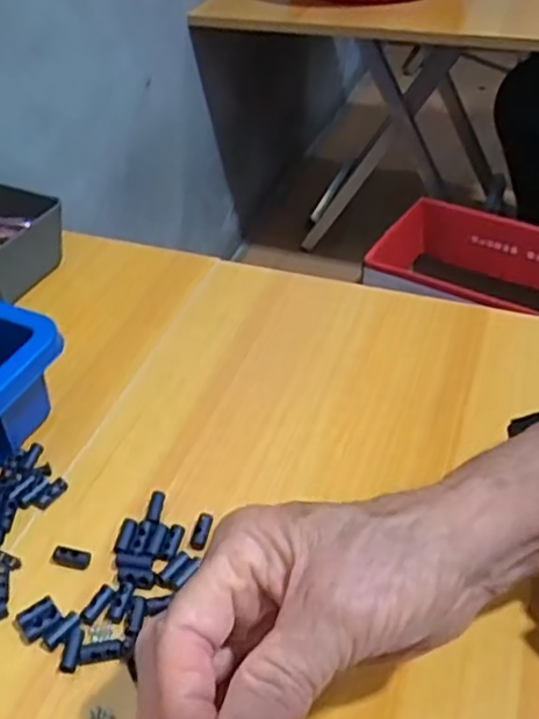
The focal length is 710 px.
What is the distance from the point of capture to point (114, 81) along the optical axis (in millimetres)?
855

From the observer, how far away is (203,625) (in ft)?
0.768

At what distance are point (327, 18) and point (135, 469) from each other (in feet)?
2.626

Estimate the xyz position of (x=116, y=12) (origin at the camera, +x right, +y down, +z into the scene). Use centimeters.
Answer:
(-18.0, -40.9, 81.6)

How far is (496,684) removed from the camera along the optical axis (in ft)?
1.014

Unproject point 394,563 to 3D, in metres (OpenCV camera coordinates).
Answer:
(0.041, 0.067, 0.235)

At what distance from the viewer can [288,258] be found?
1.373m

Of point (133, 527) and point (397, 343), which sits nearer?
point (133, 527)

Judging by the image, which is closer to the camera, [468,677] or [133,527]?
[468,677]

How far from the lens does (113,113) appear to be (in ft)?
2.858

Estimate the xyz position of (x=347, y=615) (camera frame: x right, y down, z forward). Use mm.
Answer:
(24, 80, 224)

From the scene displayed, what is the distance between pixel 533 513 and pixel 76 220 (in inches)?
29.00

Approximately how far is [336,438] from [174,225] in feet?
2.499

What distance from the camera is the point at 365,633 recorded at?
224 mm

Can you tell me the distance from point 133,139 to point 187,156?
18.3 cm

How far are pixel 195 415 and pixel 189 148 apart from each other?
0.787 meters

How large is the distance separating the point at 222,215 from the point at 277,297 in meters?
0.786

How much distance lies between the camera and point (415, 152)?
50.52 inches

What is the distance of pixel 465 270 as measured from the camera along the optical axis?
1186mm

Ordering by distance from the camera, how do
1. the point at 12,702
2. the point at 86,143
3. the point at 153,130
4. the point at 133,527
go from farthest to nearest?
the point at 153,130 → the point at 86,143 → the point at 133,527 → the point at 12,702

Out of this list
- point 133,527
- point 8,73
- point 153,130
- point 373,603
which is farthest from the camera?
point 153,130

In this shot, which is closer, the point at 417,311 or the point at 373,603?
the point at 373,603

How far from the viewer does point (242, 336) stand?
1.588 ft
